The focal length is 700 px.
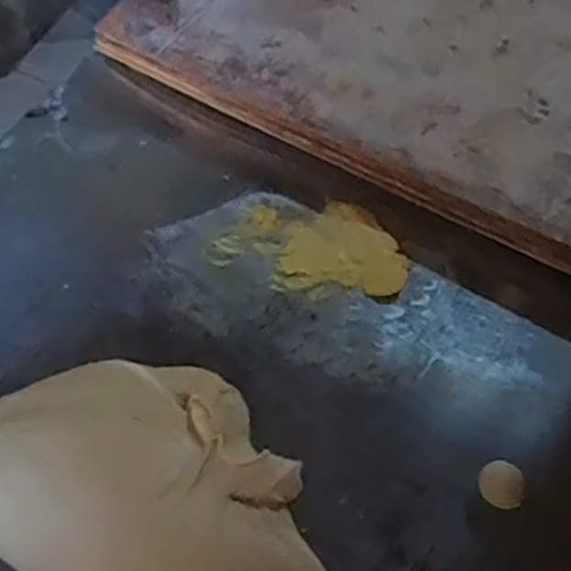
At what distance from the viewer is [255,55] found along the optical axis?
68.3 cm

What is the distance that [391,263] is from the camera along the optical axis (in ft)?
1.95

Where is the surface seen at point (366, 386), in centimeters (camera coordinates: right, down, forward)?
(6.4, 8.0, 54.5)

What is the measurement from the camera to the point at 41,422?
47.4cm

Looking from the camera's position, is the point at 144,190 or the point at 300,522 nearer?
the point at 300,522

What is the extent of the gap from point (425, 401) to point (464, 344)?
0.06 m

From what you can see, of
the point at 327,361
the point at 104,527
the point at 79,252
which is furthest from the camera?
the point at 79,252

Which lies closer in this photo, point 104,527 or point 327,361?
point 104,527

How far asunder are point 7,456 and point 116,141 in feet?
1.09

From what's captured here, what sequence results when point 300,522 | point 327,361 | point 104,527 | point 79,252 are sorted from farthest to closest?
point 79,252
point 327,361
point 300,522
point 104,527

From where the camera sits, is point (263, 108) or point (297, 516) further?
point (263, 108)

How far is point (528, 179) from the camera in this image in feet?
1.93

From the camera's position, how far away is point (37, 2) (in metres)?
1.97

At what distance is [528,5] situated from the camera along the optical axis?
70.3cm

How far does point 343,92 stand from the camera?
65.0 centimetres

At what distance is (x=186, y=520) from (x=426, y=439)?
192 millimetres

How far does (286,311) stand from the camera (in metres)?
0.57

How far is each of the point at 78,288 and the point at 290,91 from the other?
0.26m

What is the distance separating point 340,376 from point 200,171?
0.25 m

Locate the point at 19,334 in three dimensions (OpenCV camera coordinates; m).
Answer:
(-0.219, 0.041, 0.577)

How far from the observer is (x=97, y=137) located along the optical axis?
2.230ft

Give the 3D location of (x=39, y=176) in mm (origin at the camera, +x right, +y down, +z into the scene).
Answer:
(-225, -99, 650)

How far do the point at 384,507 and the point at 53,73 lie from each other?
1787mm
